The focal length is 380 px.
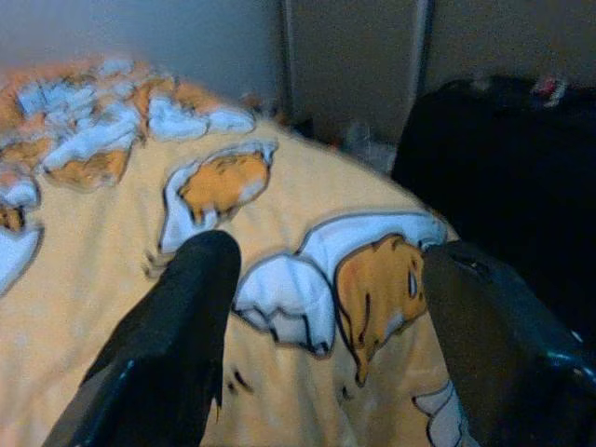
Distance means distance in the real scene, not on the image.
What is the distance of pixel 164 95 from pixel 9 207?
0.442 metres

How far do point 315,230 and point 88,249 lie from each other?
0.246 metres

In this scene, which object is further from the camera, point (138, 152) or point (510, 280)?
point (138, 152)

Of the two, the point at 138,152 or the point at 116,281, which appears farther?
the point at 138,152

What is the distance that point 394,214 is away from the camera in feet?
1.530

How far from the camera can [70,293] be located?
358mm

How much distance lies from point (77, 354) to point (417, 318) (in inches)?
13.82

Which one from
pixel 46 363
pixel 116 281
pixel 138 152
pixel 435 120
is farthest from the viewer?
pixel 435 120

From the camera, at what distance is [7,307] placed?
0.348m

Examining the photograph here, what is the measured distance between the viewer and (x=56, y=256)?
398mm

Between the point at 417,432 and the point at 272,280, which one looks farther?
the point at 417,432

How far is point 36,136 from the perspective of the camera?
2.239 feet

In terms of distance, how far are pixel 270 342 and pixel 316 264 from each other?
0.094m

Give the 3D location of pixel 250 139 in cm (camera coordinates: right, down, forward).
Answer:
(-8.3, -13.7, 60.4)

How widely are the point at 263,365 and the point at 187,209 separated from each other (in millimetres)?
206

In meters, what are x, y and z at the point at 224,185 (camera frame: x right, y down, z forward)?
(-0.099, -0.050, 0.486)

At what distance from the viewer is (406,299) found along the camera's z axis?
43.5 cm

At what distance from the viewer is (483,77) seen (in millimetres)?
828

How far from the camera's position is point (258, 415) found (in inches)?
13.49

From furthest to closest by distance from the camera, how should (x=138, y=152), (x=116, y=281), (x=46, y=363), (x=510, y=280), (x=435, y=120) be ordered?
(x=435, y=120)
(x=138, y=152)
(x=116, y=281)
(x=46, y=363)
(x=510, y=280)

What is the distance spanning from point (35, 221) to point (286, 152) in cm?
33.4

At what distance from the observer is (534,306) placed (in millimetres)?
67

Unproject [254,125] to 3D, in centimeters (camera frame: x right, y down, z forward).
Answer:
(-8.3, -17.6, 66.7)
